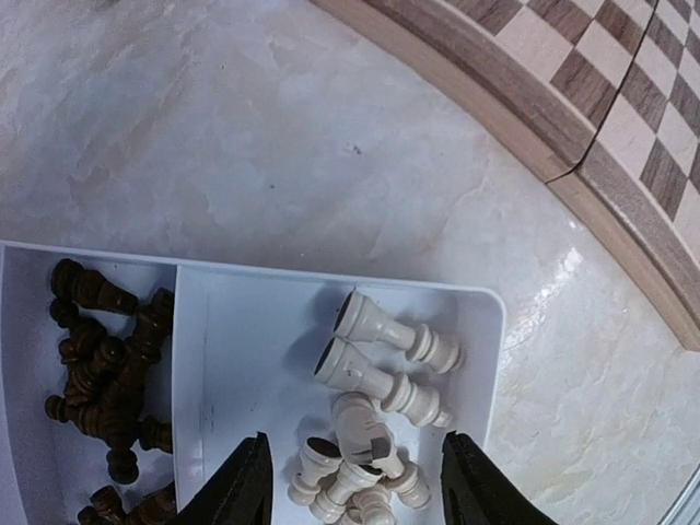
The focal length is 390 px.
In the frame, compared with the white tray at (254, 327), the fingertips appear lower.
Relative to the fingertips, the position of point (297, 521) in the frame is lower.
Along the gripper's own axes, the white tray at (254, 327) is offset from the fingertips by 4 cm to the left, 0 cm up and 6 cm forward.
